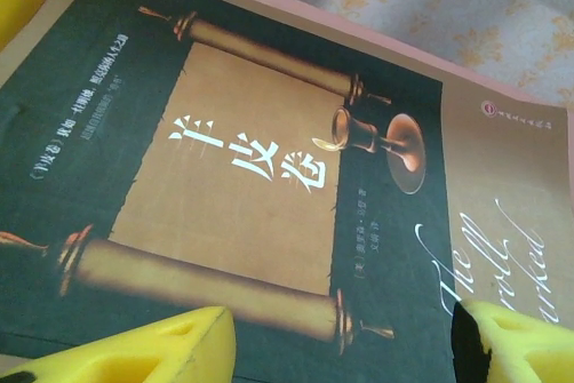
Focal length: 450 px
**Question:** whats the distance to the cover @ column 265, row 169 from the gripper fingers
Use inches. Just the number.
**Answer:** 2.9

